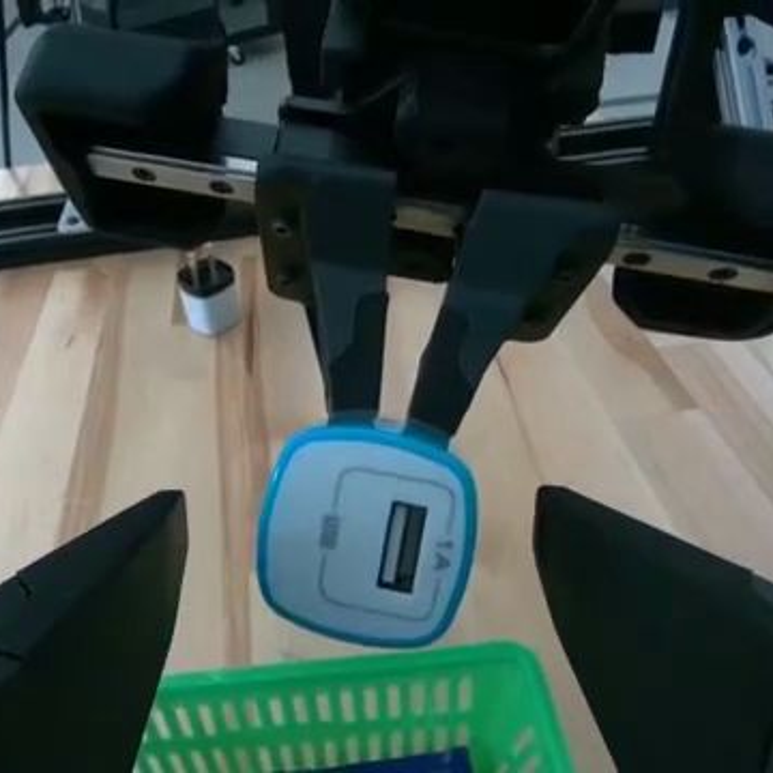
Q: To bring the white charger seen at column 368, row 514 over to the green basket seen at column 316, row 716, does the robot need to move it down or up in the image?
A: Down
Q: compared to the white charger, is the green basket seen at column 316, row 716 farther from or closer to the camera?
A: Farther
